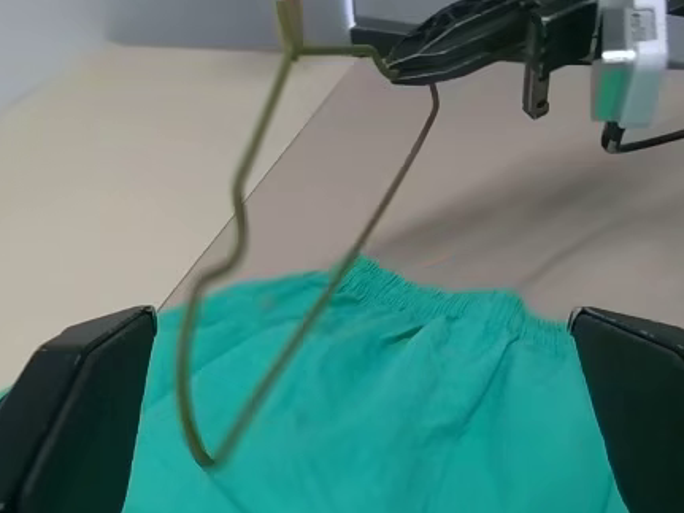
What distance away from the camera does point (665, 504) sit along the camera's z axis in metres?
0.079

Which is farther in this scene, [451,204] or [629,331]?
[451,204]

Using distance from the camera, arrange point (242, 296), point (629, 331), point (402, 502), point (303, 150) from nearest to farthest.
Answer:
1. point (629, 331)
2. point (402, 502)
3. point (242, 296)
4. point (303, 150)

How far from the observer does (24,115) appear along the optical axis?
2.319 feet

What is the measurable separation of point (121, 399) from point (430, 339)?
0.895 ft

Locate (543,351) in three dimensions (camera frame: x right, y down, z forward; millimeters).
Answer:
(107, 51, 336)

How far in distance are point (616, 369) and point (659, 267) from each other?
0.366 meters

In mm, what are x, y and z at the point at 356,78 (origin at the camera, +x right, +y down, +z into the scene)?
(14, -196, 701)

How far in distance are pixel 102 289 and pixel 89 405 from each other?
1.323 ft

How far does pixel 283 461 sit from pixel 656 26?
0.896 feet

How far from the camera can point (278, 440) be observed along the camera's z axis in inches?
12.27

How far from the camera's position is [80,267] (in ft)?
1.539

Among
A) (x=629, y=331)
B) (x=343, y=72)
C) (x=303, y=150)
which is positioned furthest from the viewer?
(x=343, y=72)

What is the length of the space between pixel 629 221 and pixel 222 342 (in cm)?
30.2

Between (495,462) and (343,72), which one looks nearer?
(495,462)

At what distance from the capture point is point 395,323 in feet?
1.195

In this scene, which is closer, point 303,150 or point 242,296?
point 242,296

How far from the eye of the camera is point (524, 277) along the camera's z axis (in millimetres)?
423

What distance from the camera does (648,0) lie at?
301 mm

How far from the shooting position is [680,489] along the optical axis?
77 mm

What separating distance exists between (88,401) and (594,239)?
16.96 inches

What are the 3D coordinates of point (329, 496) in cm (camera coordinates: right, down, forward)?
(-0.6, 11.4, 28.8)

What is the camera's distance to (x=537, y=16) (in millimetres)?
311
